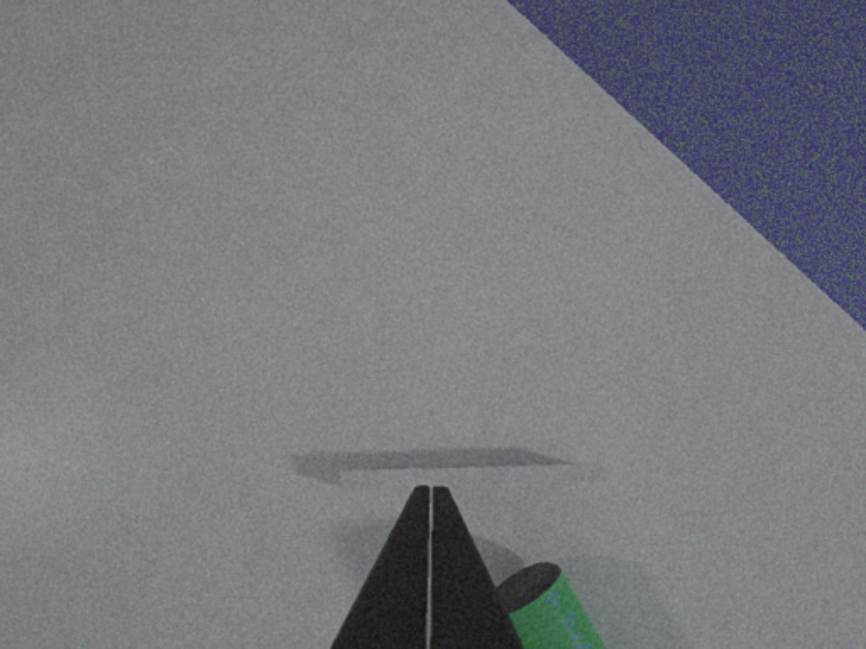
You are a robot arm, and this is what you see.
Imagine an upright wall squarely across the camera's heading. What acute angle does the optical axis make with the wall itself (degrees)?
13°.
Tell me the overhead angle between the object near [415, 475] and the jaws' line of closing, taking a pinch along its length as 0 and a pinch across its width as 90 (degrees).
3°.
